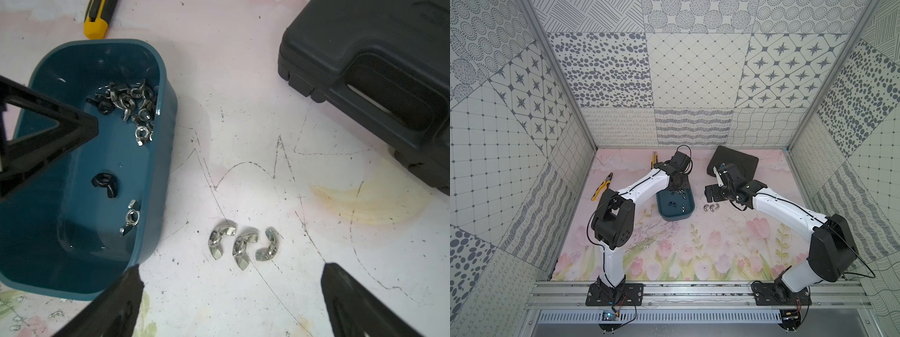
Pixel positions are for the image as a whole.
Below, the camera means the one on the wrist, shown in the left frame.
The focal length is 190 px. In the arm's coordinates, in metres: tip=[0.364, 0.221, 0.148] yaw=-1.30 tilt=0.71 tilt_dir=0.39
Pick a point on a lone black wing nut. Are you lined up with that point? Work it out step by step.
Lone black wing nut: at (104, 180)
Where the gripper would land, going straight down: (243, 243)
Error right in the image ≈ -0.179 m
Error up in the image ≈ 0.067 m
Image right, in the arm's axes = (cos(yaw), sin(yaw)) = (cos(-1.30), sin(-1.30)) = (0.267, -0.964)
Image up, in the arm's axes = (-sin(yaw), cos(yaw)) = (0.964, 0.267)
Move = error right · image right + error up · image up = -0.179 · (0.267, -0.964) + 0.067 · (0.964, 0.267) = (0.017, 0.190) m
New position = tip + move = (0.364, 0.221) + (0.017, 0.190) = (0.381, 0.411) m
Length of the move = √(0.017² + 0.190²) = 0.191 m
Lined up (within 0.02 m)? 0.191 ≥ 0.02, so no
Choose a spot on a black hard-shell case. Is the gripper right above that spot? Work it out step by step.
Black hard-shell case: at (391, 85)
Where the gripper would land, going straight down: (243, 243)
Error right in the image ≈ 0.151 m
Error up in the image ≈ 0.146 m
Image right, in the arm's axes = (cos(yaw), sin(yaw)) = (cos(-1.30), sin(-1.30)) = (0.267, -0.964)
Image up, in the arm's axes = (-sin(yaw), cos(yaw)) = (0.964, 0.267)
Move = error right · image right + error up · image up = 0.151 · (0.267, -0.964) + 0.146 · (0.964, 0.267) = (0.181, -0.107) m
New position = tip + move = (0.364, 0.221) + (0.181, -0.107) = (0.545, 0.114) m
Length of the move = √(0.181² + (-0.107)²) = 0.210 m
Lined up (within 0.02 m)? 0.210 ≥ 0.02, so no
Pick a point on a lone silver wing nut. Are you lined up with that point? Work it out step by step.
Lone silver wing nut: at (132, 218)
Where the gripper would land, going straight down: (243, 243)
Error right in the image ≈ -0.139 m
Error up in the image ≈ 0.023 m
Image right, in the arm's axes = (cos(yaw), sin(yaw)) = (cos(-1.30), sin(-1.30)) = (0.267, -0.964)
Image up, in the arm's axes = (-sin(yaw), cos(yaw)) = (0.964, 0.267)
Move = error right · image right + error up · image up = -0.139 · (0.267, -0.964) + 0.023 · (0.964, 0.267) = (-0.015, 0.140) m
New position = tip + move = (0.364, 0.221) + (-0.015, 0.140) = (0.349, 0.361) m
Length of the move = √((-0.015)² + 0.140²) = 0.141 m
Lined up (within 0.02 m)? 0.141 ≥ 0.02, so no
